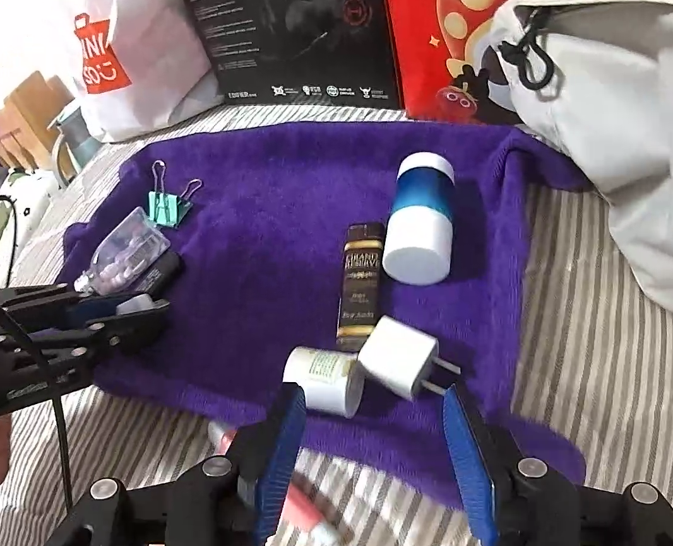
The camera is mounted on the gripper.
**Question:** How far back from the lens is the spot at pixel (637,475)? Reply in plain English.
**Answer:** Seen from the camera, the spot at pixel (637,475) lies at a depth of 12 cm.

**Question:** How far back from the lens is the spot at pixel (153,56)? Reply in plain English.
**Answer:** Seen from the camera, the spot at pixel (153,56) lies at a depth of 33 cm.

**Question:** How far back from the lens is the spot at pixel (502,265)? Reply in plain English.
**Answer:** Seen from the camera, the spot at pixel (502,265) lies at a depth of 18 cm.

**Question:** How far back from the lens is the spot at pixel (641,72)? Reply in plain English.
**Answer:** Seen from the camera, the spot at pixel (641,72) lies at a depth of 12 cm.

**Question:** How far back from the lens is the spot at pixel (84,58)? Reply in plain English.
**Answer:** Seen from the camera, the spot at pixel (84,58) lies at a depth of 32 cm.

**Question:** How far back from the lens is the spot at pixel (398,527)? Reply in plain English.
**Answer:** Seen from the camera, the spot at pixel (398,527) lies at a depth of 15 cm.

